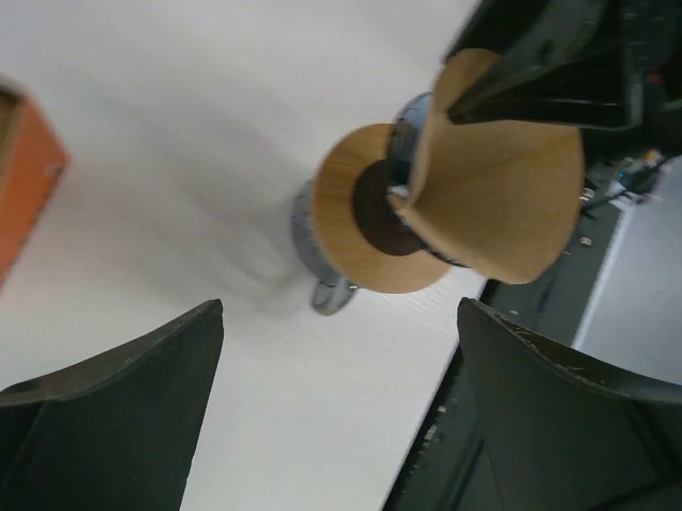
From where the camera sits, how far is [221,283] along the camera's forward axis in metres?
0.34

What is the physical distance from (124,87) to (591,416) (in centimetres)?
38.1

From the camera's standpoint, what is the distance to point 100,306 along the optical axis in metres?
0.31

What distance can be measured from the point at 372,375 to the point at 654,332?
15.06 inches

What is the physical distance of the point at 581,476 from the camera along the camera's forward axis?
7.3 cm

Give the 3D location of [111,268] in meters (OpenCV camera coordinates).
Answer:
(-0.180, 0.008, 0.319)

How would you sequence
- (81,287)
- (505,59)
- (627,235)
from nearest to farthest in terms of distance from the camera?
(505,59)
(81,287)
(627,235)

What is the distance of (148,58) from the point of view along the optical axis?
341mm

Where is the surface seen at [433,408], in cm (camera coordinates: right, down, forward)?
(8.6, 14.5, 40.2)

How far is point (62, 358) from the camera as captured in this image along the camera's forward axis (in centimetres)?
30.3

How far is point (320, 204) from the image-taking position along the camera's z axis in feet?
0.88

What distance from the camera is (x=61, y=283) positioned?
30.7cm

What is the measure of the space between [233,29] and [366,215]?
22.9cm

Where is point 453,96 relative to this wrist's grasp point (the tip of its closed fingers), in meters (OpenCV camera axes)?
(0.054, -0.096, 0.050)

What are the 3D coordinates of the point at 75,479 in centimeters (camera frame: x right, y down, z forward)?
(-4.5, 3.7, 6.9)

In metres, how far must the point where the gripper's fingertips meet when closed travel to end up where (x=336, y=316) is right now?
0.23

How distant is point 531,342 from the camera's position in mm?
101

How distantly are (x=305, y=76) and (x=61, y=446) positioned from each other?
14.93 inches

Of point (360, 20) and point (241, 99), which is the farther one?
point (360, 20)

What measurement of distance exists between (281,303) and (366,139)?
6.23 inches

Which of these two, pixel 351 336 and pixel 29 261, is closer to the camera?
pixel 29 261

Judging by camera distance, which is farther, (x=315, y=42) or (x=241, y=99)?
(x=315, y=42)

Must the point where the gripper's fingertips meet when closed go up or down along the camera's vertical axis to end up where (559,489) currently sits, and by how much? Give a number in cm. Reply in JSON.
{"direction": "down", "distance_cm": 2.7}

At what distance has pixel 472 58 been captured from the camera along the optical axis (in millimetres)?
197

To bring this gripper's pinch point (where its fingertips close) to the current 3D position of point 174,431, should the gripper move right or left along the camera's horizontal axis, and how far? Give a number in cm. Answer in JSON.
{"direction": "left", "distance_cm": 4.2}

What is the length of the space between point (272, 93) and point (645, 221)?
0.48m

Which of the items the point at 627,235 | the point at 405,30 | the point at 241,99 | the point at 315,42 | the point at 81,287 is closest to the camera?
the point at 81,287
